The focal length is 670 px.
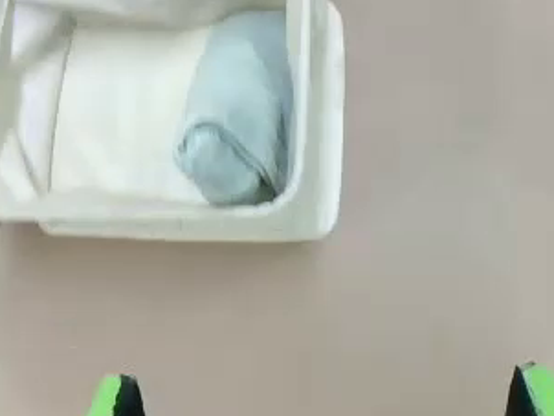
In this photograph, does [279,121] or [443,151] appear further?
[443,151]

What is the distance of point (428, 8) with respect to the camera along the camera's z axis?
1.856 feet

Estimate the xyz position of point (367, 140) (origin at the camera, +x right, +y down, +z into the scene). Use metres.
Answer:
(0.077, -0.058, 0.559)

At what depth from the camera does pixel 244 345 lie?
553 mm

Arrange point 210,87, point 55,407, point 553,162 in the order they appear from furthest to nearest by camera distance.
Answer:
point 55,407, point 553,162, point 210,87

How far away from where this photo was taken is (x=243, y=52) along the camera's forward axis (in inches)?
19.59

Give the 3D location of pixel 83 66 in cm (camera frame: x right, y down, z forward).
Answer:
(-18.8, -13.6, 61.7)

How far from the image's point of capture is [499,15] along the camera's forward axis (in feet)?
1.812

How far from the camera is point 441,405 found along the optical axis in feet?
1.692

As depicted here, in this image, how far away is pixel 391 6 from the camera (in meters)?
0.572

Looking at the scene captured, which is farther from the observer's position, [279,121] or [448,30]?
[448,30]

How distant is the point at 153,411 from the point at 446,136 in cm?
34.8

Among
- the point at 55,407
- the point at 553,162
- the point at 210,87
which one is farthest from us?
the point at 55,407

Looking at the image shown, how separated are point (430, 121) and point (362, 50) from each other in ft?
0.289

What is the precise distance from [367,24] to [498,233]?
216mm

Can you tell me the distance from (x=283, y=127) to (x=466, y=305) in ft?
0.689

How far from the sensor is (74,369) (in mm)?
579

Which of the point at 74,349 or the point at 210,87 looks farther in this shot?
the point at 74,349

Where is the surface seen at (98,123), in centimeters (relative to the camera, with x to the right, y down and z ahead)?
(-16.8, -7.9, 60.4)

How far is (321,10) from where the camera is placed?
21.22 inches

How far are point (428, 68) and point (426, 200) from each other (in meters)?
0.116

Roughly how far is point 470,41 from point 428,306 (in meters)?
0.234

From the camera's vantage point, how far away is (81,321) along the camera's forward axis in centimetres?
58.5
